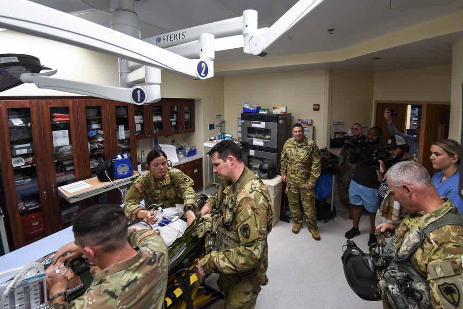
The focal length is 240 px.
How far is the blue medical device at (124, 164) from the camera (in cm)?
346.9
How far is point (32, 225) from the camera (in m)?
2.949
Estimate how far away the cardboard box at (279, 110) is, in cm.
449.2
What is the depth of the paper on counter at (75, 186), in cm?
308.2
